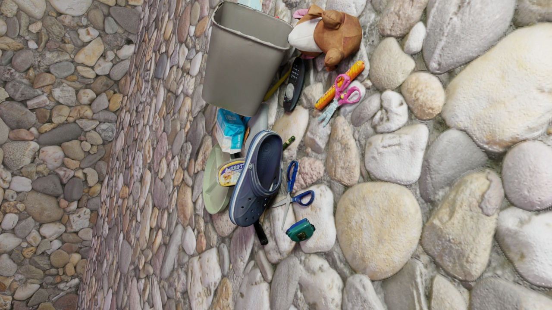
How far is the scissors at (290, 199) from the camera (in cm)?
93.5
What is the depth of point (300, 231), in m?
0.839
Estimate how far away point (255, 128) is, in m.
1.062
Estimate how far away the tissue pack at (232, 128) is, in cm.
114.8
